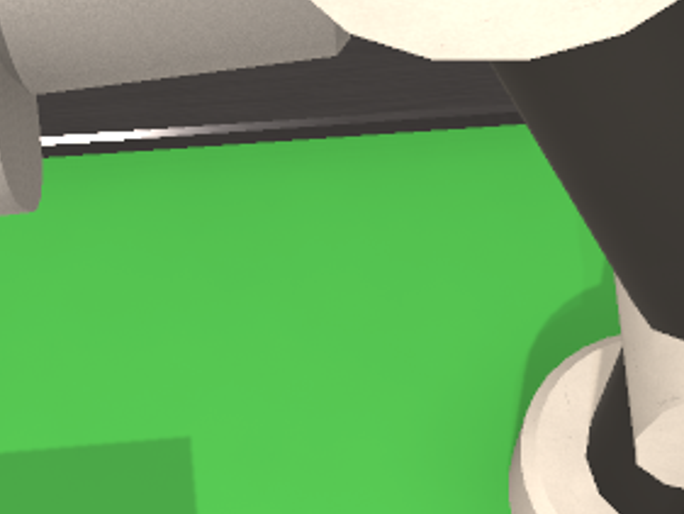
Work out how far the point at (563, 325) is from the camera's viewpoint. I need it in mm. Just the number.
548
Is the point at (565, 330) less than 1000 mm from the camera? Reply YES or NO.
YES
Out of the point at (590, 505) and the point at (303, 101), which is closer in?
point at (590, 505)
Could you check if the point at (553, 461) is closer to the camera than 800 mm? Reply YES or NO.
YES
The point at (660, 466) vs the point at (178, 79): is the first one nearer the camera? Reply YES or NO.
YES
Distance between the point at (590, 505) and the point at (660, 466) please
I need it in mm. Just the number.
80
